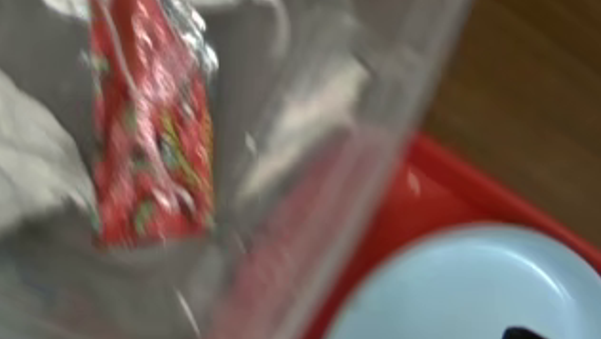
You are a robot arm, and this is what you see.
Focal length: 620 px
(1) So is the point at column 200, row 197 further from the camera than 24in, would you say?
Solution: no
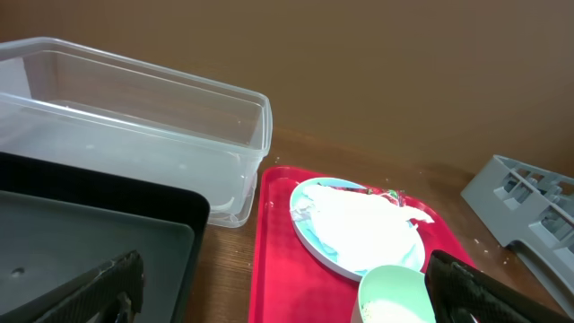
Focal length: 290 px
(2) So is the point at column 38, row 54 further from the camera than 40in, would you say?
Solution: no
